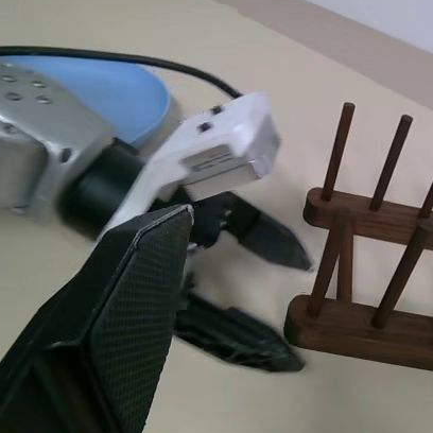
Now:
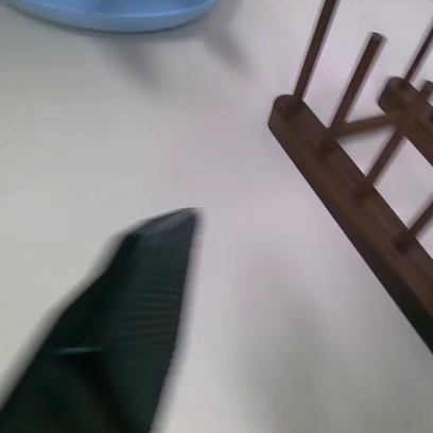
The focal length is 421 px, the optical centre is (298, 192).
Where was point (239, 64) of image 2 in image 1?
hidden
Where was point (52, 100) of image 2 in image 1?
[40, 249]
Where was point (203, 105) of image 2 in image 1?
hidden
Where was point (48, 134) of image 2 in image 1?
[46, 282]
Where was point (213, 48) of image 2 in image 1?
hidden
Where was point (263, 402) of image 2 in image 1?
out of view
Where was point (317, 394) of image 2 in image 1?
out of view
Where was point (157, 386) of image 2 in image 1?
on the gripper
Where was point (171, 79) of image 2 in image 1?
hidden
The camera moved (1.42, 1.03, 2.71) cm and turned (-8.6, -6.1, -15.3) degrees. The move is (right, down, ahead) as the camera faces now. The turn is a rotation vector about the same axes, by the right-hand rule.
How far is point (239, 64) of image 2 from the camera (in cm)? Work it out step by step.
Same point in image 1: hidden, so can't triangulate
Depth by eye ~ 30.8 cm
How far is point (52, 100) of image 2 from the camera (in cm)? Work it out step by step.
Same point in image 1: (40, 249)
Lens distortion: small
With the camera's turn undone = (40, 249) rotated by (8.6, 6.1, 15.3) degrees = (100, 124)
Shift in x = 100 - 52 = 48 px
Pixels from centre = 100 - 298 = -198 px
Depth = (focal length * move right - pixels from centre * move ahead) / shift = (421 * 1.42 - (-198) * 2.71) / 48 = (597.82 - (-536.58)) / 48 = 1134.4 / 48 = 23.6 cm
